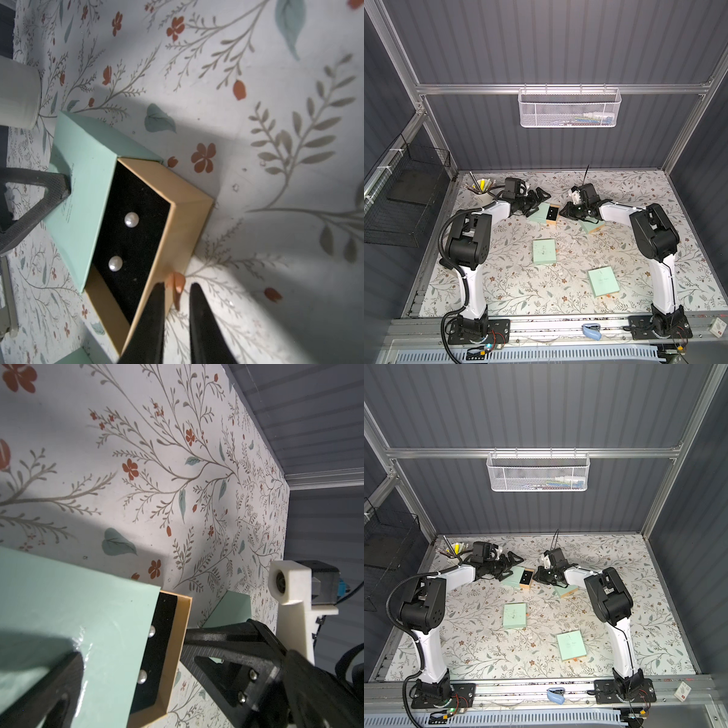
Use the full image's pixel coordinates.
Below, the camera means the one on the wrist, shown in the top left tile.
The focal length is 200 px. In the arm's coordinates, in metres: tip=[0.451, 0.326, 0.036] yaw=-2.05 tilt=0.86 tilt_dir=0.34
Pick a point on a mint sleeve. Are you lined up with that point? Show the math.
Mint sleeve: at (82, 189)
Where the gripper would land if lowered vertically: (206, 280)
Error right in the picture: about -0.071 m
Error up in the picture: about 0.046 m
Picture right, in the arm's axes = (cos(yaw), sin(yaw)) = (cos(-2.05), sin(-2.05)) = (-0.461, -0.887)
Picture up, in the arm's axes = (-sin(yaw), cos(yaw)) = (0.887, -0.461)
Move = error right * picture right + error up * picture up = -0.071 * (-0.461, -0.887) + 0.046 * (0.887, -0.461) = (0.074, 0.042) m
New position = tip + move = (0.451, 0.326) + (0.074, 0.042) = (0.525, 0.368) m
Distance to move = sqrt(0.074^2 + 0.042^2) = 0.085 m
Lined up (within 0.02 m)? 0.085 >= 0.02, so no
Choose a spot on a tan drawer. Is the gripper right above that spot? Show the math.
Tan drawer: at (185, 214)
Where the gripper would land if lowered vertically: (206, 280)
Error right in the picture: about 0.004 m
Error up in the picture: about 0.035 m
Picture right, in the arm's axes = (cos(yaw), sin(yaw)) = (cos(-2.05), sin(-2.05)) = (-0.461, -0.887)
Picture up, in the arm's axes = (-sin(yaw), cos(yaw)) = (0.887, -0.461)
Move = error right * picture right + error up * picture up = 0.004 * (-0.461, -0.887) + 0.035 * (0.887, -0.461) = (0.029, -0.020) m
New position = tip + move = (0.451, 0.326) + (0.029, -0.020) = (0.480, 0.306) m
Distance to move = sqrt(0.029^2 + (-0.020)^2) = 0.035 m
Lined up (within 0.02 m)? 0.035 >= 0.02, so no
